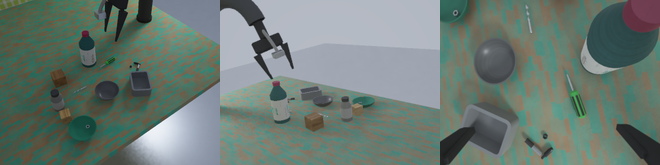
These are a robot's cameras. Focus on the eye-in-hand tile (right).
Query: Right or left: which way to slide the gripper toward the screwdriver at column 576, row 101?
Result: Right, judging by the image.
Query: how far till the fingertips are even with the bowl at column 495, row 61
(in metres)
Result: About 0.214 metres along the axis.
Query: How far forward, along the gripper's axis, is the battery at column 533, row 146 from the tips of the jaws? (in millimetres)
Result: 134 millimetres more.
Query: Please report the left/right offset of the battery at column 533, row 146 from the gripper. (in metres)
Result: 0.028 metres left, more or less.
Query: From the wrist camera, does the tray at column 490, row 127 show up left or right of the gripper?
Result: Looks like left.
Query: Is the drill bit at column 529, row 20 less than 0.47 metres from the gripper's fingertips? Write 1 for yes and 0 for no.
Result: 1
